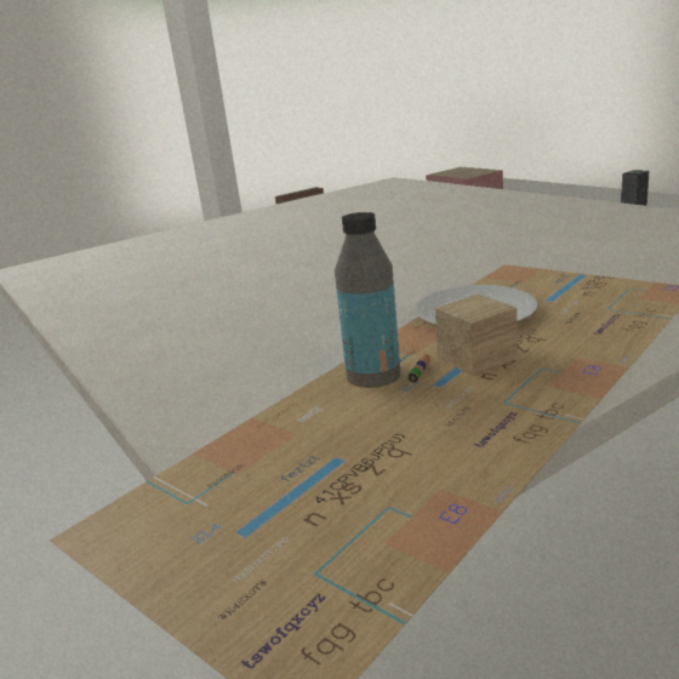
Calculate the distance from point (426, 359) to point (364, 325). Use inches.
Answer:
Approx. 3 in.
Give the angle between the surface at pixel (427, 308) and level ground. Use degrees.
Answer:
Approx. 21 degrees.
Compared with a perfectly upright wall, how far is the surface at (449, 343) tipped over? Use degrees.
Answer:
Approx. 0 degrees.
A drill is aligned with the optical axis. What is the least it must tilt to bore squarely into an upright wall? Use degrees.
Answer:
Approx. 23 degrees.
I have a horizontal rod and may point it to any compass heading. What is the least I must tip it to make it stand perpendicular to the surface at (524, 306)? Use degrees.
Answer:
Approx. 69 degrees.
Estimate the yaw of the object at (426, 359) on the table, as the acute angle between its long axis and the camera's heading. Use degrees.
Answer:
Approx. 25 degrees.
